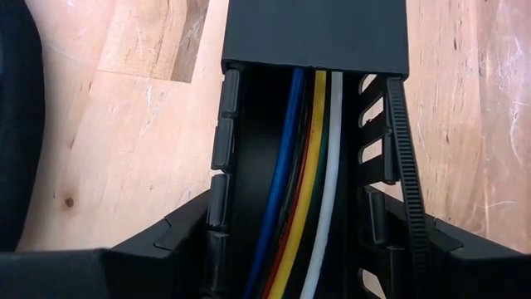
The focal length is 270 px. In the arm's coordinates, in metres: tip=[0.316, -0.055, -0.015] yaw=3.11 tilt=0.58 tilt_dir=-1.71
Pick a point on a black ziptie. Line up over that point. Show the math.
Black ziptie: at (419, 240)
Going straight down, the gripper lands at: (292, 199)
Error right in the picture ≈ 0.024 m
Error up in the picture ≈ -0.012 m
Picture right, in the arm's axes = (cos(yaw), sin(yaw)) = (cos(3.11), sin(3.11)) = (-1.000, 0.032)
Picture up, in the arm's axes = (-sin(yaw), cos(yaw)) = (-0.032, -1.000)
Move = error right × picture right + error up × picture up = 0.024 × (-1.000, 0.032) + (-0.012) × (-0.032, -1.000) = (-0.024, 0.013) m
Goal = tip + move = (0.316, -0.055) + (-0.024, 0.013) = (0.292, -0.042) m
Distance to move = √((-0.024)² + 0.013²) = 0.027 m
Lined up before moving (within 0.02 m)? 0.027 ≥ 0.02, so no
